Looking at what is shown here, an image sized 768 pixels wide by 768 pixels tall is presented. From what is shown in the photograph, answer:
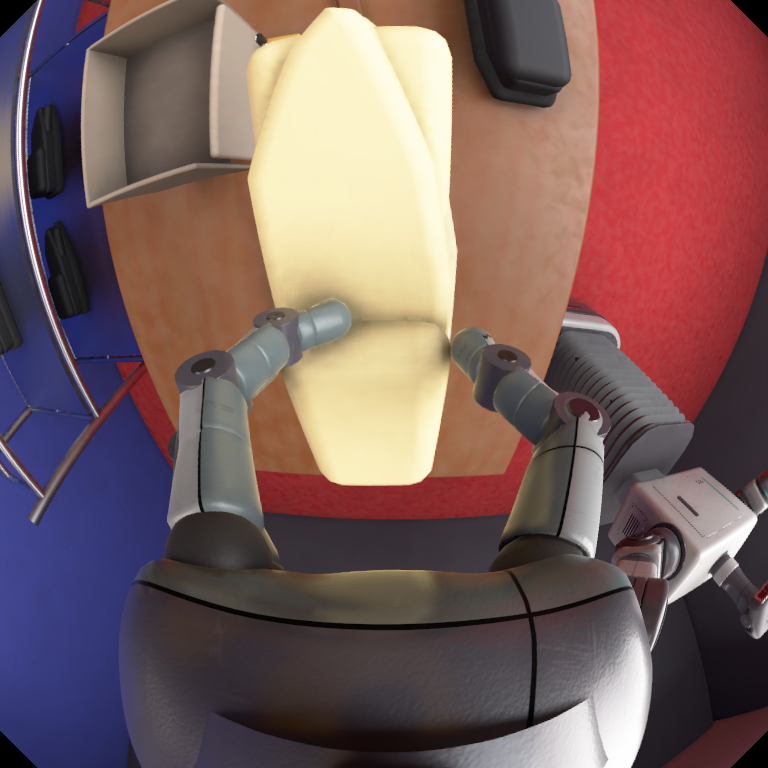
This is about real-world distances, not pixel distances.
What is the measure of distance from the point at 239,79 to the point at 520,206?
1.087ft

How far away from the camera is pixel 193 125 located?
16.9 cm

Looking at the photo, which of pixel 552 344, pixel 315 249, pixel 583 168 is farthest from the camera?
pixel 552 344

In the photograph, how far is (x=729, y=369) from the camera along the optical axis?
1.313m

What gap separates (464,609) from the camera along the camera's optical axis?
28 millimetres

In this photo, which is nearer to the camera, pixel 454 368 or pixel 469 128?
pixel 469 128

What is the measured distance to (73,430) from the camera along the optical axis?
1021mm

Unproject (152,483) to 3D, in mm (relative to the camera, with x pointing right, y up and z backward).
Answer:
(-1615, -694, -1679)

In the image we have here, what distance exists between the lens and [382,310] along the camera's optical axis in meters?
0.126

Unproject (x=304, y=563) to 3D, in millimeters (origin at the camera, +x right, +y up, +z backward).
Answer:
(-558, -1259, -1890)

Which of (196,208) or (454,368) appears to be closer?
(196,208)

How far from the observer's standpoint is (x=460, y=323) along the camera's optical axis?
1.340 ft

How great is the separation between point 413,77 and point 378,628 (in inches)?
5.14

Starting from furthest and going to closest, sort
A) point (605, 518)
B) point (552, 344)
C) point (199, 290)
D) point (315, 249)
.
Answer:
point (605, 518)
point (552, 344)
point (199, 290)
point (315, 249)

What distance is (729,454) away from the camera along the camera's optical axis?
1260mm

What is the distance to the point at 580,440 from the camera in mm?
68

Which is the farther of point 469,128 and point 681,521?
point 681,521

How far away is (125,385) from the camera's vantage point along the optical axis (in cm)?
57.4

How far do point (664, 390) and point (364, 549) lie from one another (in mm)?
2377

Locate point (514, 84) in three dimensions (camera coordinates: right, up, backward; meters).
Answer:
(0.130, 0.299, -0.188)

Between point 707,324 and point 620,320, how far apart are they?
34.27 inches

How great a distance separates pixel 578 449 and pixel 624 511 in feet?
2.558

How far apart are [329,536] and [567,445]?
7.684 feet
